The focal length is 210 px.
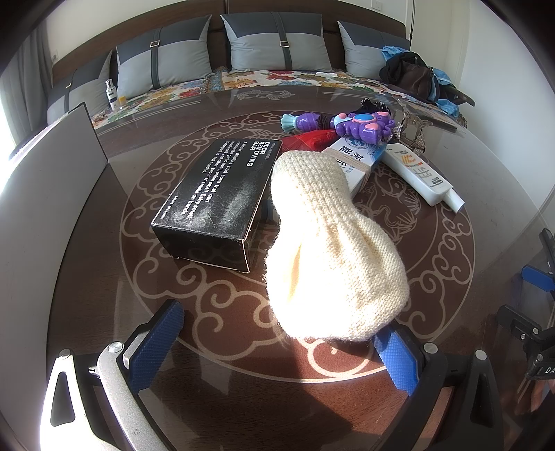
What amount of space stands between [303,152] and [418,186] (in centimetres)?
12.8

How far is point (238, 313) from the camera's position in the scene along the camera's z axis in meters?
0.113

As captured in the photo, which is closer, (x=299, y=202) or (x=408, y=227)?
(x=299, y=202)

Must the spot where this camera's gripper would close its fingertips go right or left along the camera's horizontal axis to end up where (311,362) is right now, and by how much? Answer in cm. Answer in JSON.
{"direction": "right", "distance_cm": 2.1}

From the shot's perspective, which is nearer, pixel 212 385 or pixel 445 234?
pixel 212 385

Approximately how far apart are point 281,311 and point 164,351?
0.060 m

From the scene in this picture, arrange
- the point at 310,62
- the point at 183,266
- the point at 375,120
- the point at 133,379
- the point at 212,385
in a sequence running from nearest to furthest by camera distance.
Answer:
the point at 133,379, the point at 212,385, the point at 183,266, the point at 375,120, the point at 310,62

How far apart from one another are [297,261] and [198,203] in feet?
0.217

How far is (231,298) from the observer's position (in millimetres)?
118

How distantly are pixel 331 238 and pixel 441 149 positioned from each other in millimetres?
347

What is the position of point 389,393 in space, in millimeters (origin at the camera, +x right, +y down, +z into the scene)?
(64, 83, 81)

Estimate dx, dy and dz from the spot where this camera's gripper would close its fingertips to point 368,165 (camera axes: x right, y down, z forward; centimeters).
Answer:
(7.8, -9.6, 2.3)

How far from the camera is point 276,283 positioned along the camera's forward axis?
0.275 ft

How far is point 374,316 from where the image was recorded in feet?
0.242

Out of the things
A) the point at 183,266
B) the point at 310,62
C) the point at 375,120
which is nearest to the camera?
the point at 183,266

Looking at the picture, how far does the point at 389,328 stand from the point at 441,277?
8.1cm

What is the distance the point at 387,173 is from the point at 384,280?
0.160 metres

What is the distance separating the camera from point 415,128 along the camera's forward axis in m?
0.196

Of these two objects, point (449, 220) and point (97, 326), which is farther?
point (449, 220)

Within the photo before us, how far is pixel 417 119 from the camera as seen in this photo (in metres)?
0.192

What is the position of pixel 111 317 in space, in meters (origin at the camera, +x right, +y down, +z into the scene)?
(-0.107, 0.051, 0.106)

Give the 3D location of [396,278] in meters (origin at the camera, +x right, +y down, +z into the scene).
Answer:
(0.052, 0.015, 0.077)

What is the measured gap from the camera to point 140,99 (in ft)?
2.249

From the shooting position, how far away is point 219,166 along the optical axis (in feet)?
0.442

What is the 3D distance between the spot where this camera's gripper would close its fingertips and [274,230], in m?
0.045

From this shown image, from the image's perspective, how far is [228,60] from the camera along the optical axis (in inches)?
32.57

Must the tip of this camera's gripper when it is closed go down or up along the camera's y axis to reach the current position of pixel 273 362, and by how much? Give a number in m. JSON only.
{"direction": "down", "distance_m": 0.027}
